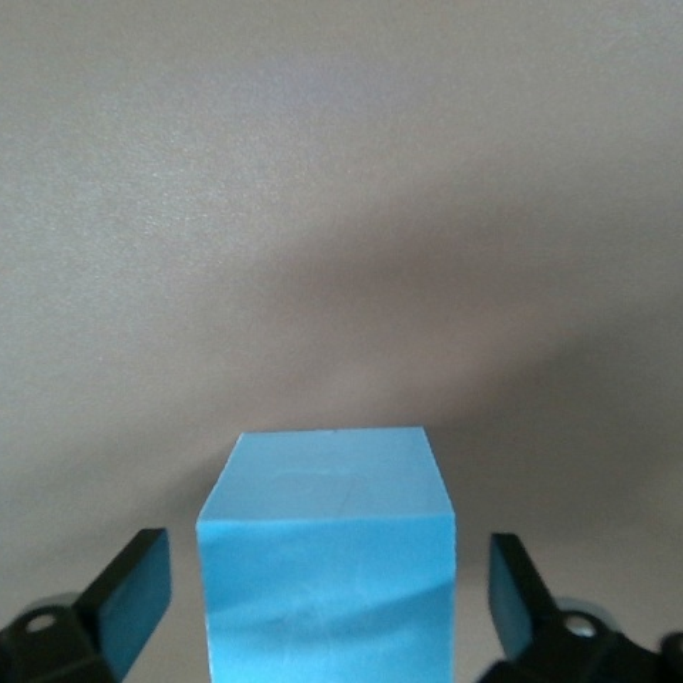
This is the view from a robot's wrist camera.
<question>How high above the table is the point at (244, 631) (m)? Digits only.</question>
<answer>0.061</answer>
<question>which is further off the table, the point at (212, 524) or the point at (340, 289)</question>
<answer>point at (212, 524)</answer>
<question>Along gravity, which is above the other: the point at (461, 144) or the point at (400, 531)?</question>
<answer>point at (400, 531)</answer>
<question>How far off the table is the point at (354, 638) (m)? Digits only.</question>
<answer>0.062</answer>
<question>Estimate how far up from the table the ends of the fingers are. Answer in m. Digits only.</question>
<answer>0.026</answer>
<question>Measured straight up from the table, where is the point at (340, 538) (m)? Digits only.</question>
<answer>0.060</answer>
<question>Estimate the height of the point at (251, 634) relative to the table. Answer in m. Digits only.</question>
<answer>0.061</answer>
